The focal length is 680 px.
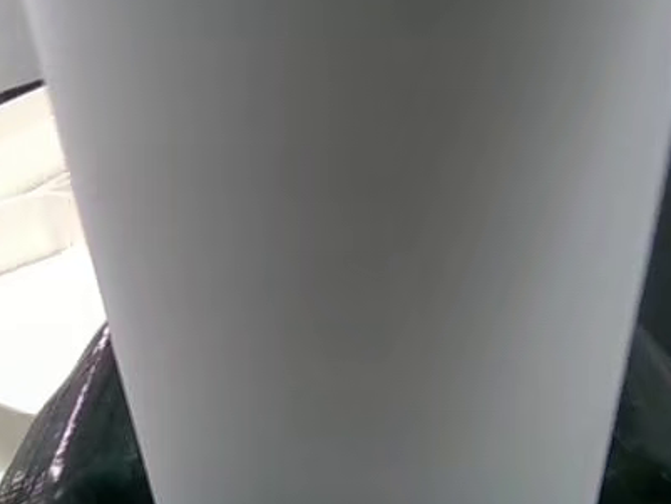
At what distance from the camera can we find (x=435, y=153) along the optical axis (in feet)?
0.159

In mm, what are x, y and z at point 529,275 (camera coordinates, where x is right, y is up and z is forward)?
(15, -2, 55)

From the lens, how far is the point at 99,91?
49 millimetres

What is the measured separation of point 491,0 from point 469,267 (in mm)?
20

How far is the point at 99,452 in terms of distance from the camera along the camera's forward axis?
0.058 m

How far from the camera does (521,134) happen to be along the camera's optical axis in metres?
0.049

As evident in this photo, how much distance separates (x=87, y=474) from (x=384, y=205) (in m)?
0.034

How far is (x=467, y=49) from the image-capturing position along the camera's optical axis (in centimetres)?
4.5

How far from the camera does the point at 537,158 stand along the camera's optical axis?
1.97 inches

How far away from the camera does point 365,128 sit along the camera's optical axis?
0.047 metres

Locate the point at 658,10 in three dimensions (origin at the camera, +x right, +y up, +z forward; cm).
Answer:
(2.3, 1.7, 4.8)

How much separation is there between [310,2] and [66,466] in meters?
0.043

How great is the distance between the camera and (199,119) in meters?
0.047

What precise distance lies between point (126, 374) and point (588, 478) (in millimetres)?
41

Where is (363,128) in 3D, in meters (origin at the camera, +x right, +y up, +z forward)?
(0.002, 0.009, 0.047)

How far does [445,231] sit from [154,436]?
0.030 m

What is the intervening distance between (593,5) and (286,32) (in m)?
0.020

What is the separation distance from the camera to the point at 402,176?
4.9 cm
